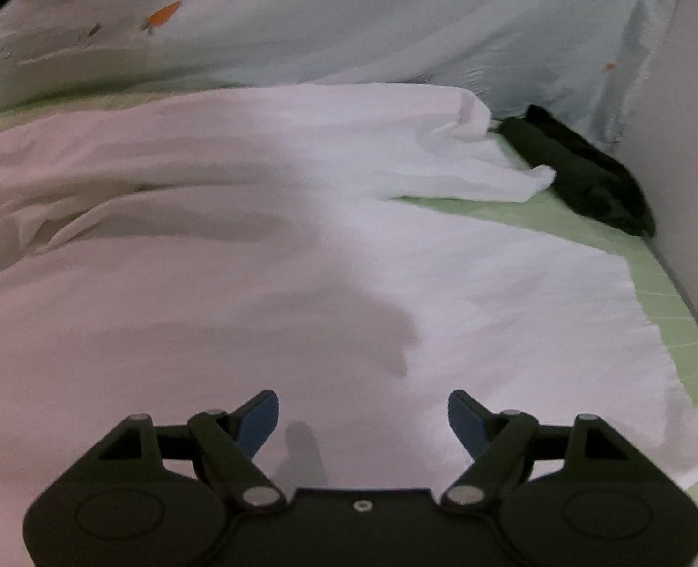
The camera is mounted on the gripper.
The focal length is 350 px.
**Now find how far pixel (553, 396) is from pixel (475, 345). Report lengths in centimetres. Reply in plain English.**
A straight line from pixel (475, 345) to pixel (553, 396) would be 7.9 centimeters long.

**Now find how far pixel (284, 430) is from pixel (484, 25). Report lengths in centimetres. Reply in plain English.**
A straight line from pixel (484, 25) to pixel (284, 430) would be 61.0 centimeters long.

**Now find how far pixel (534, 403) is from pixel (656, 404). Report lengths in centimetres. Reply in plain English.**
A straight line from pixel (656, 404) to pixel (534, 403) would be 16.6 centimeters long.

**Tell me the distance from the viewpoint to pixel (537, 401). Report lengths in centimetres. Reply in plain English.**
The range from the camera to pixel (537, 401) is 23.0 centimeters.

